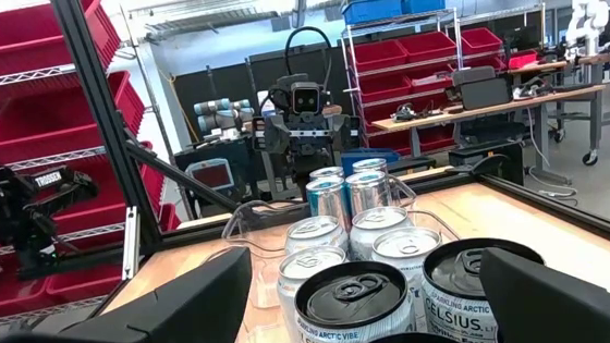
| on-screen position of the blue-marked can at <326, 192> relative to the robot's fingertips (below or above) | above |
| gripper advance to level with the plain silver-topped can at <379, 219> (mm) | 222 |
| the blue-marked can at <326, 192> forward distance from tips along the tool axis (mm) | 332 |
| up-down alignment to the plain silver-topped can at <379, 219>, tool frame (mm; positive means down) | +86 |
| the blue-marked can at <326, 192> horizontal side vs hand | left |
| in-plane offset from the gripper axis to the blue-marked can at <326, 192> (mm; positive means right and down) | (-22, +96) |
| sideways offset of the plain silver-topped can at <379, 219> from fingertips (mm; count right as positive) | +33 |
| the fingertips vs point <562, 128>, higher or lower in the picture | lower |
